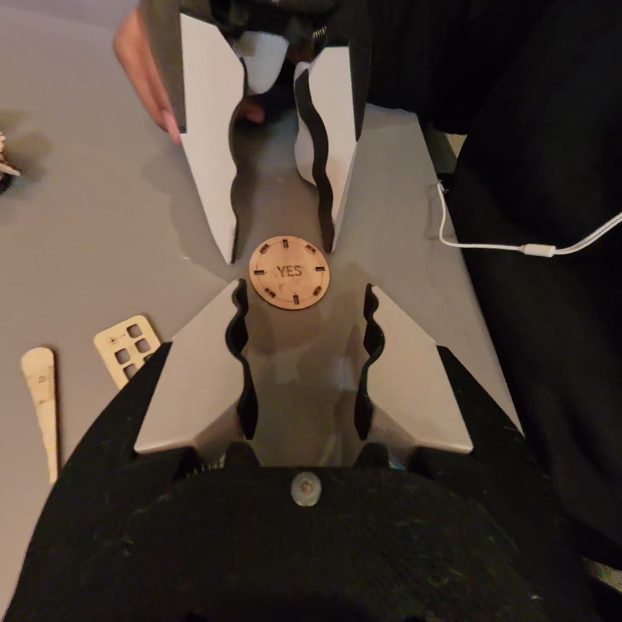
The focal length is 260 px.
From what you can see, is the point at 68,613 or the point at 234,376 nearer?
the point at 68,613

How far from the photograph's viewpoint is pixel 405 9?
7.76 inches

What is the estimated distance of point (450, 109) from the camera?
266 millimetres

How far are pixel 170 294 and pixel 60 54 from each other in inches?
7.76

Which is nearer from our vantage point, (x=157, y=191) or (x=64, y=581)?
(x=64, y=581)

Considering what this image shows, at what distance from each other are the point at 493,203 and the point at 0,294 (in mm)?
315

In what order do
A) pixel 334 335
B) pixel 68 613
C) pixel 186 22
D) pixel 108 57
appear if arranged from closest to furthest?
pixel 68 613 → pixel 186 22 → pixel 334 335 → pixel 108 57

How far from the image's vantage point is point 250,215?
18.0 centimetres

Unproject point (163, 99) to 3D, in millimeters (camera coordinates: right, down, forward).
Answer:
(-76, -108, 133)

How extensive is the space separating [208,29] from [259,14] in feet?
0.085

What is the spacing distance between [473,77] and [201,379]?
1.068ft

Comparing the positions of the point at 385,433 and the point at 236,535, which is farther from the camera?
the point at 385,433

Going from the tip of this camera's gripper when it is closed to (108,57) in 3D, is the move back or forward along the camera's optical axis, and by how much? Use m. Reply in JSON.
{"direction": "forward", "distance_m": 0.039}

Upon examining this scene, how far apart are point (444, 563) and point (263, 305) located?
0.138 meters

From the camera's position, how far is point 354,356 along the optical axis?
166 mm

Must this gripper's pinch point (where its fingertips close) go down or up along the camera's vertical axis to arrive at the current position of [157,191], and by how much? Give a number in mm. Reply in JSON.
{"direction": "up", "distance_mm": 62}

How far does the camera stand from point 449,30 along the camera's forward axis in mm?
209

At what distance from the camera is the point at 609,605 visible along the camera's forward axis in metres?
0.167

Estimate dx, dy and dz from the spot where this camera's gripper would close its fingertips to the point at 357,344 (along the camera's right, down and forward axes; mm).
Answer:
(30, 36, 16)

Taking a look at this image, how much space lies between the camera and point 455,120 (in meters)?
0.276

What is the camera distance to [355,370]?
16.3cm

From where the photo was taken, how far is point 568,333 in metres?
0.159

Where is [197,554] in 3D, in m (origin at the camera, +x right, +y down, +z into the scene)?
(-0.018, 0.039, 0.042)

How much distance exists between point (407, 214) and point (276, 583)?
233 mm

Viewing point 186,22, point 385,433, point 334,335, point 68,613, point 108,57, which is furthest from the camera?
point 108,57

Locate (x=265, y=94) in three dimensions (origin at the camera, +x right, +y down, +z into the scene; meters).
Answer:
(-0.039, -0.184, 0.221)

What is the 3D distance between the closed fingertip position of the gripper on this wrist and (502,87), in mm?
215
